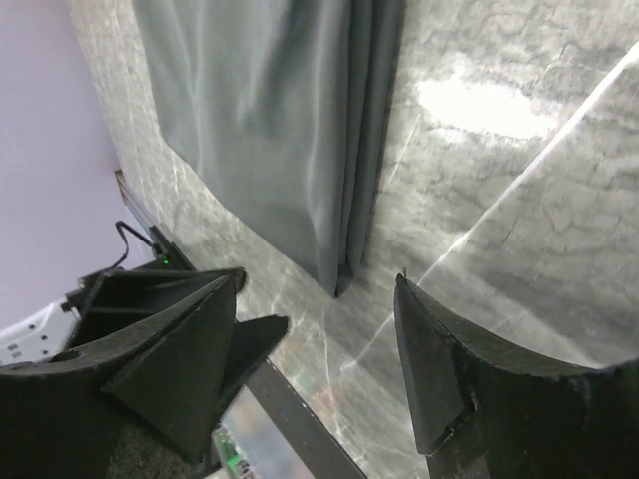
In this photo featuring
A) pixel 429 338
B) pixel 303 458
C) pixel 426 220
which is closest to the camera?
pixel 429 338

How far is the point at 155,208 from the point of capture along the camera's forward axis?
59.4 centimetres

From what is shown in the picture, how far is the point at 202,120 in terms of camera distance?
236 mm

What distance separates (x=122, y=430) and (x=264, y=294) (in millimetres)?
284

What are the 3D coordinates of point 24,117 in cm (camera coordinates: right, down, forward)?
(-48.3, -19.2, 61.9)

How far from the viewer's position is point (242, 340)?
9.53 inches

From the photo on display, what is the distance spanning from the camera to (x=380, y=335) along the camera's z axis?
0.223 m

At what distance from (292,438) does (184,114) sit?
0.364 meters

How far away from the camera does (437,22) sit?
0.126 meters

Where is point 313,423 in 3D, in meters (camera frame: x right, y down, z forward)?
(-0.014, 0.178, 0.374)

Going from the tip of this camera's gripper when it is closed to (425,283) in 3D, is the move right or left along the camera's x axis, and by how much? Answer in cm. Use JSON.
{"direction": "right", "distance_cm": 5.0}

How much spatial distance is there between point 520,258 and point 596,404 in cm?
10.1

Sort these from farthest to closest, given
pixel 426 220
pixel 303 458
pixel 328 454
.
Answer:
1. pixel 303 458
2. pixel 328 454
3. pixel 426 220

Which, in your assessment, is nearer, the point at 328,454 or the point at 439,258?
the point at 439,258

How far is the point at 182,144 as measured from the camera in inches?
11.80

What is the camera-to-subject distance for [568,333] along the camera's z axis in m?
0.130

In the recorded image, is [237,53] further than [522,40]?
Yes

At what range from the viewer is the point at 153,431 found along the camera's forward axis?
3.17 inches

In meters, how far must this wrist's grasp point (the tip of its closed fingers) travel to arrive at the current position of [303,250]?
0.075

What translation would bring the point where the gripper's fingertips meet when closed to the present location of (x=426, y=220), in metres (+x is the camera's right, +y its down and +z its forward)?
(0.046, -0.026, 0.013)

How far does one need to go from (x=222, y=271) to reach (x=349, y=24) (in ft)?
0.424

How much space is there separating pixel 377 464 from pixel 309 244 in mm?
190

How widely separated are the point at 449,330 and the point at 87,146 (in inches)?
30.66

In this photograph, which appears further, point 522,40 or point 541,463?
point 522,40

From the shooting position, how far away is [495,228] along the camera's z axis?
5.44 inches

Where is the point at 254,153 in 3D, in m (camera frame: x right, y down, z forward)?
(-0.040, -0.046, 0.213)

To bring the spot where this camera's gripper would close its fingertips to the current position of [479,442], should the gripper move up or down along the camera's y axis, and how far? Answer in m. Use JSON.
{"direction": "down", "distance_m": 0.016}
